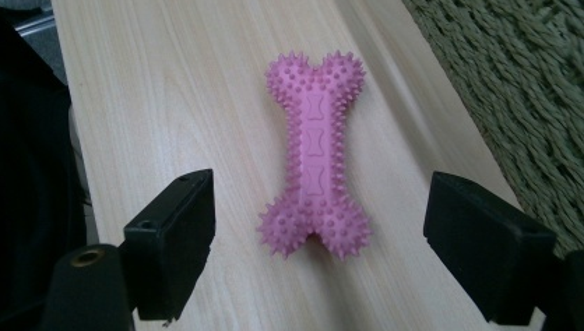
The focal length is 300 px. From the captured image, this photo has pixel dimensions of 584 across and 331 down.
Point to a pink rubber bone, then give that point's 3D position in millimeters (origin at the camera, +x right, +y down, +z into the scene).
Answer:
(316, 157), at (13, -4, 160)

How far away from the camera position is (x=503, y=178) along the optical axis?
6.95 inches

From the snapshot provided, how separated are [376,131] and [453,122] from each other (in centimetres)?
4.7

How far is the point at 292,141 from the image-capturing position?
166 millimetres

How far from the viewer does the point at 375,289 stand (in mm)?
167

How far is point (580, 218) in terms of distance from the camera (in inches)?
5.50

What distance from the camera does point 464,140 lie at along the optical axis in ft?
0.603

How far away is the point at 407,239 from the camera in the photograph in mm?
172

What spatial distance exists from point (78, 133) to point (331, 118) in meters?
0.171

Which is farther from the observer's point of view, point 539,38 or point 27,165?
point 27,165

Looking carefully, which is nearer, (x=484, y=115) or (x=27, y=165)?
(x=484, y=115)

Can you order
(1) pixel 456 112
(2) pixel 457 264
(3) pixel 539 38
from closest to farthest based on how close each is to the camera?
(2) pixel 457 264 → (3) pixel 539 38 → (1) pixel 456 112

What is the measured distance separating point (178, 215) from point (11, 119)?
0.323 metres

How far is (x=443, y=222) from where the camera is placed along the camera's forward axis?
0.291ft

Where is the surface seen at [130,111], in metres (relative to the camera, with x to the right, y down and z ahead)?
(-0.110, -0.037, 0.206)

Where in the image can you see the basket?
(526, 87)

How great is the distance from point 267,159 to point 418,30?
13.5 centimetres

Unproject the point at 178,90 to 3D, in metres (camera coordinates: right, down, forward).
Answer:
(-0.078, -0.052, 0.207)

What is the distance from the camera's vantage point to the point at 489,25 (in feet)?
0.500
